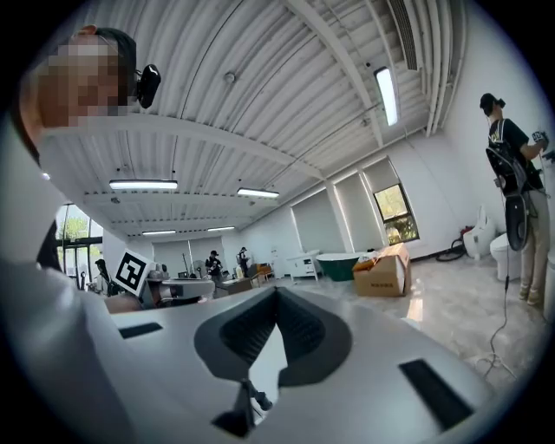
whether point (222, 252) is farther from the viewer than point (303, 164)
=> Yes
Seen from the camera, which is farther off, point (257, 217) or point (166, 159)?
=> Point (257, 217)
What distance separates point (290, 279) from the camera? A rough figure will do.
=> ~420 cm
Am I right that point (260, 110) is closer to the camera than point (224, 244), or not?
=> Yes
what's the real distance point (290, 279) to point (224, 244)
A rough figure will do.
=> ~306 cm
